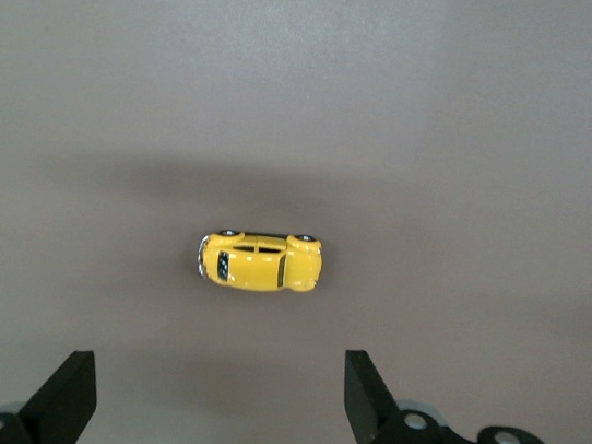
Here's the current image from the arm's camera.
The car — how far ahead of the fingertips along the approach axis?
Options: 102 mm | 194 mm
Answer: 194 mm
